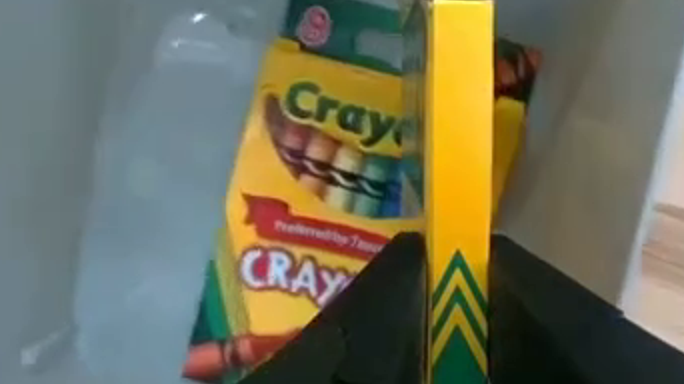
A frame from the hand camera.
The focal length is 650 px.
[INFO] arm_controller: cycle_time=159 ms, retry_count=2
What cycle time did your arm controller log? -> 159 ms
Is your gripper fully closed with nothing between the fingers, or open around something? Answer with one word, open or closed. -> Open
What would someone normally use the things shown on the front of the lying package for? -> They are normally used for drawing and coloring.
I need to know if the point at (121, 141) is closer than 300mm to the camera. -> Yes.
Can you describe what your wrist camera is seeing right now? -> I'm looking down into a pale container with a yellow and green crayon box lying in it. Another yellow and green box is in front of it, between my dark gripper fingers. A bit of light wood-toned surface shows outside the container at the right.
Under 62mm from the camera, the point at (461, 123)? -> No.
